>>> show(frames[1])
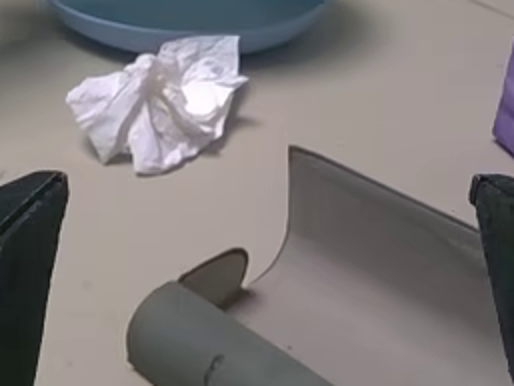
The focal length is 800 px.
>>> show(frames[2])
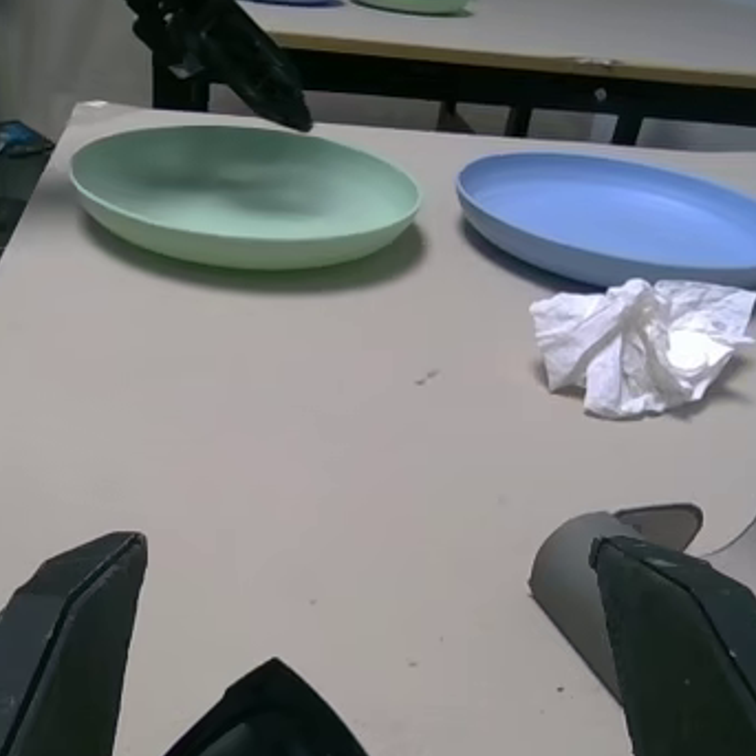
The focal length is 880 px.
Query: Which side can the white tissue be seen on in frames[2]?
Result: right
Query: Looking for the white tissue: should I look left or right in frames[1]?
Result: left
